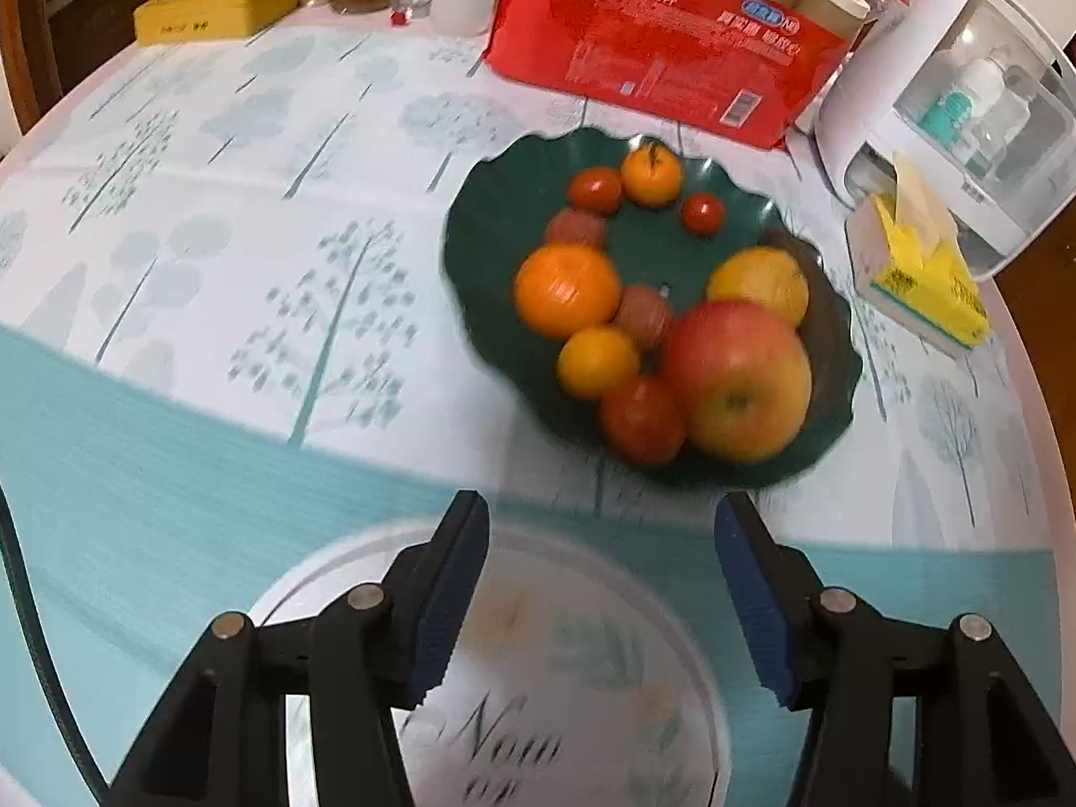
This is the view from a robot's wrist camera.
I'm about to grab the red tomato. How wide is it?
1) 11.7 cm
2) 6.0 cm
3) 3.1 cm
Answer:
3
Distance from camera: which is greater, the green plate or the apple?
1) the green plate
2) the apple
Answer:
1
